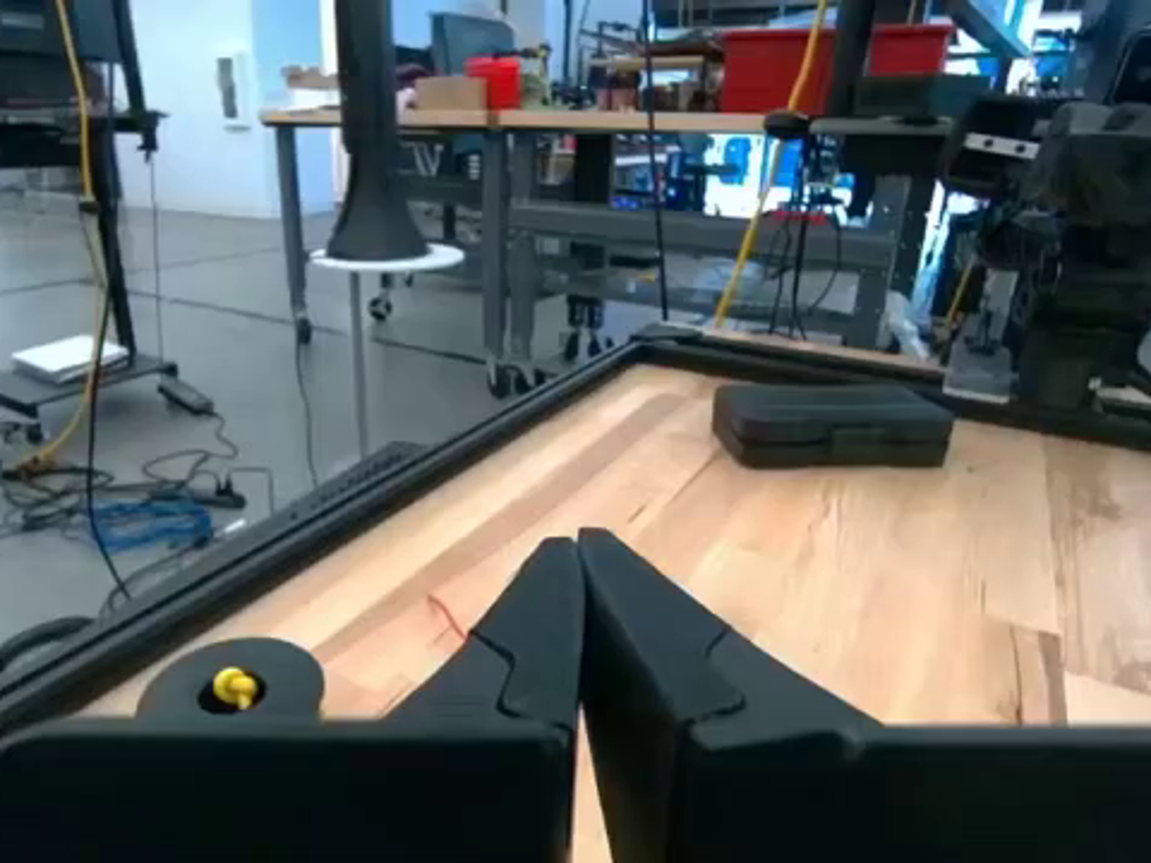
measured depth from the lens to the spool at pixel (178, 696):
11.3 in
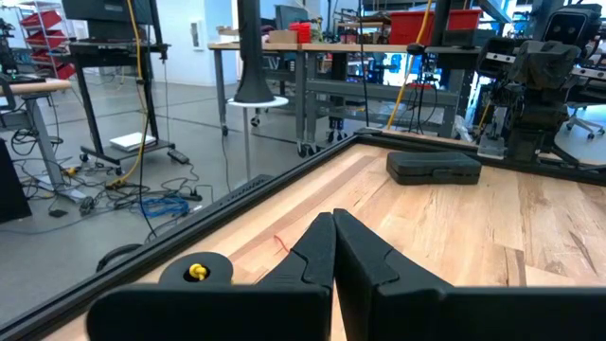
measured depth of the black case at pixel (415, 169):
21.8 in
